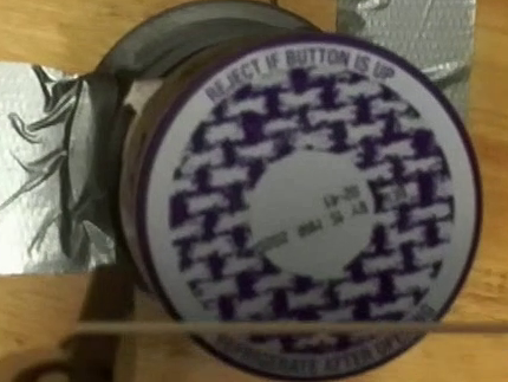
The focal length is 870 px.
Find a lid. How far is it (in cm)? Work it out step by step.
Location: (307, 188)
Edges: (138, 177), (477, 177)
Apparent size = 477 − 138 = 339 px
True size ≈ 6.1 cm
Depth = focal length × true size ÷ apparent size = 870 × 6.1 ÷ 339 = 15.7 cm
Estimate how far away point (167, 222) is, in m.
0.150
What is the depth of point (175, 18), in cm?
28.2
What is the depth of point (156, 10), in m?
0.285
